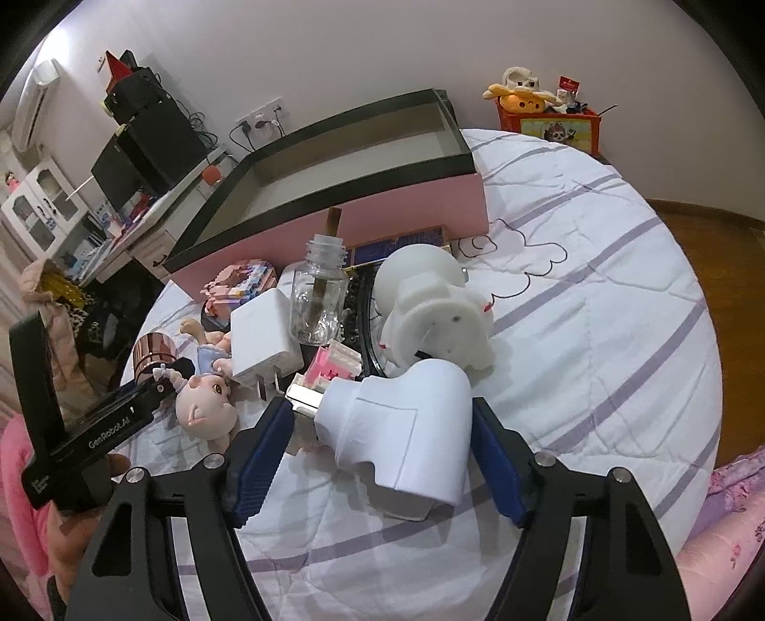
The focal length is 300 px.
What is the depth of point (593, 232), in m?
0.150
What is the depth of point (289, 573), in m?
0.102
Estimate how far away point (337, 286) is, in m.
0.161
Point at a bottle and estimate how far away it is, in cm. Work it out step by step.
Location: (320, 283)
Endpoints: (309, 344), (328, 236)
Span in the image = √((328 - 309)² + (344 - 236)²) = 110 px
Physical span ≈ 6.0 cm
Distance from the camera = focal length × physical span / span in the image = 300 × 6.0 / 110 = 16.4 cm
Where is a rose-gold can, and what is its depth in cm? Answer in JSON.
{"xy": [155, 347], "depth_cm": 17.3}
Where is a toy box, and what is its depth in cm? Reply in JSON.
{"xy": [574, 130], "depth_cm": 60.3}
